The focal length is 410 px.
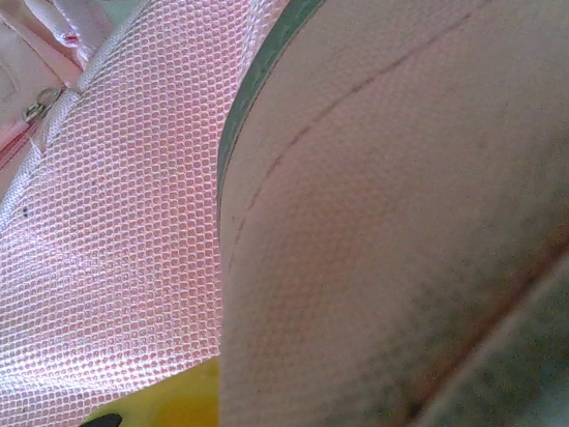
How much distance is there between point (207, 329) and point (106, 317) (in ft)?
0.126

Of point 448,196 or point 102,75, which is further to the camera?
point 102,75

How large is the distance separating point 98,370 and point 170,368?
0.027 meters

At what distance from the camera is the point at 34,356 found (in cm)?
14.7

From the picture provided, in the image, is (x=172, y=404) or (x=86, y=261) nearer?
(x=172, y=404)

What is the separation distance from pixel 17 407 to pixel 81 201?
0.083 meters

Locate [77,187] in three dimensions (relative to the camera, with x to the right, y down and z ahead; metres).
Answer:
(-0.078, -0.010, 0.150)

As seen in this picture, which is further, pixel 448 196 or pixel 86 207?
pixel 86 207

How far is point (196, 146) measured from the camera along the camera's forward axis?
0.155 metres

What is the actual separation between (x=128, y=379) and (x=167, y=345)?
18 mm

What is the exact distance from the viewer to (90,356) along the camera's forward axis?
0.146 meters

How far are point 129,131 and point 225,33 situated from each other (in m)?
0.051

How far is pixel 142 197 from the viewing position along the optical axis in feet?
0.501

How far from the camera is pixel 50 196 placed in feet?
0.495

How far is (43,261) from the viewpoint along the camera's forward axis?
0.500ft

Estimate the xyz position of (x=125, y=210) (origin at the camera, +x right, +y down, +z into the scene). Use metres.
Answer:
(-0.060, -0.001, 0.152)

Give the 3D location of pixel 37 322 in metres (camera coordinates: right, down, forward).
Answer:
(-0.094, 0.041, 0.149)

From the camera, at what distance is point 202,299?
15.0 centimetres

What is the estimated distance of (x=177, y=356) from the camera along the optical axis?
0.473 ft

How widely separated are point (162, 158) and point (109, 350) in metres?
0.074

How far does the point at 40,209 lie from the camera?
0.152 metres
